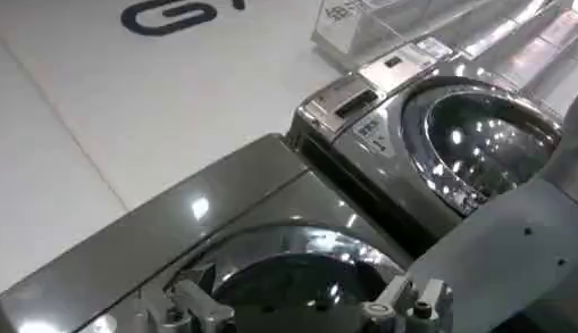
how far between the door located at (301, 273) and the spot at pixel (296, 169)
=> Close to 0.23 meters.
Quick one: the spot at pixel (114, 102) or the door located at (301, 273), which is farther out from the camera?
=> I'd go with the spot at pixel (114, 102).
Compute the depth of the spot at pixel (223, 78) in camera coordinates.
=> I'd say 2.23 meters.
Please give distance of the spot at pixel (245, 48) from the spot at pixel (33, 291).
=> roughly 2.11 meters
